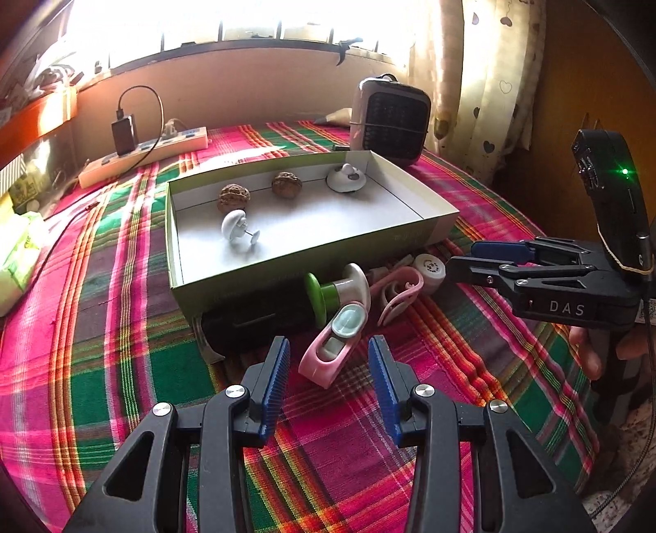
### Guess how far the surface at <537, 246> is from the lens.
The surface at <537, 246> sits 0.153 m from the camera.

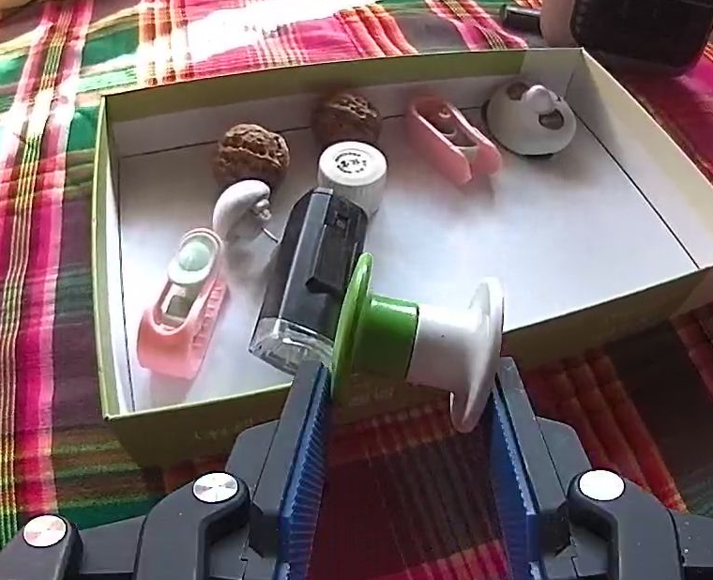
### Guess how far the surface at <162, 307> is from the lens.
The surface at <162, 307> sits 0.177 m from the camera.

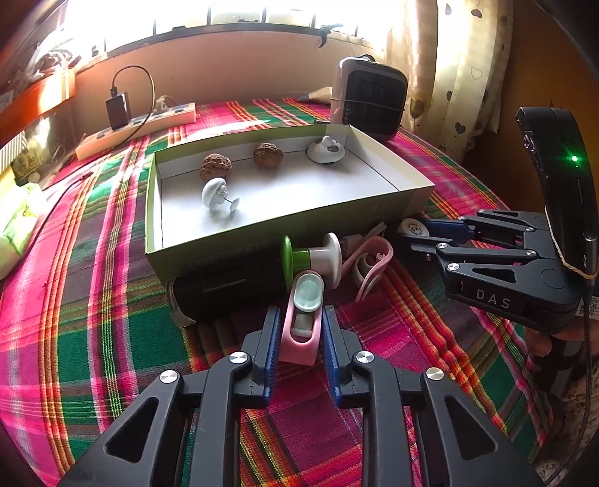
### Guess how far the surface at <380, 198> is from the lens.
The surface at <380, 198> sits 0.161 m from the camera.

